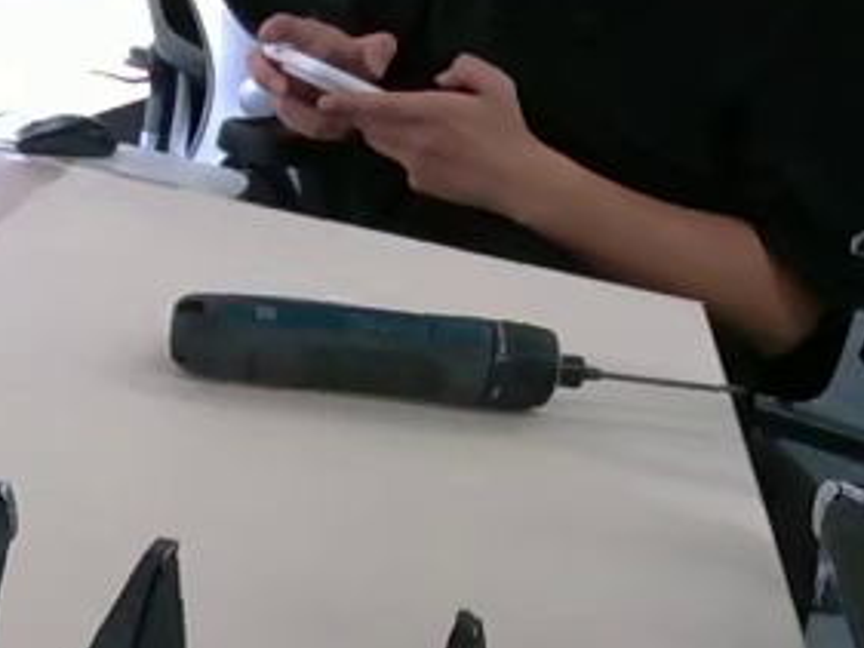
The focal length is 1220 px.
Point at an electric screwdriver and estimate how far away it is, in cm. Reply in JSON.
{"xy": [225, 336], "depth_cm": 51.2}
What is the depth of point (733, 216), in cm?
88.4
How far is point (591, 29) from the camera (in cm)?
89.9
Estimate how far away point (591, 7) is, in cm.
89.8
